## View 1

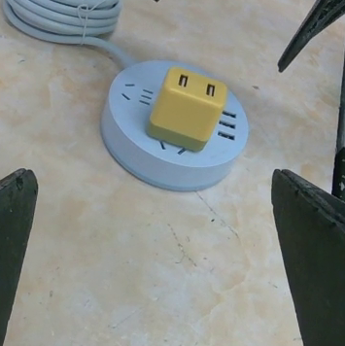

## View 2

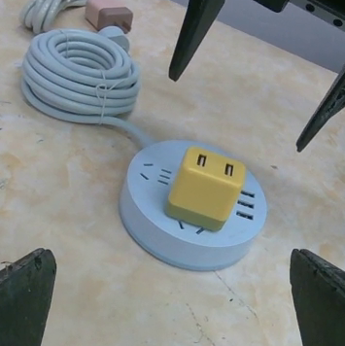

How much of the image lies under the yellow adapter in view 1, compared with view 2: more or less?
more
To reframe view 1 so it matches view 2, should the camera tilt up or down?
up
